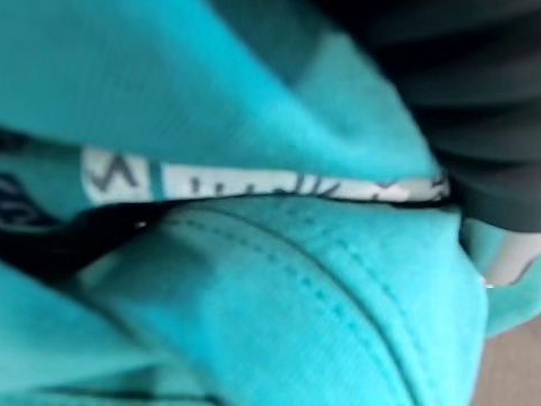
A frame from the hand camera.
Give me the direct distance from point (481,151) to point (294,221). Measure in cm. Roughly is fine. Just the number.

4

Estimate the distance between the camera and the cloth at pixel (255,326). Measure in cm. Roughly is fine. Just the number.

6

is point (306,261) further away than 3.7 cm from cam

Yes

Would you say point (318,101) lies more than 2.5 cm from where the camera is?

Yes

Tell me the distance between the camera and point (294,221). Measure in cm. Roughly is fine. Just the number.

7

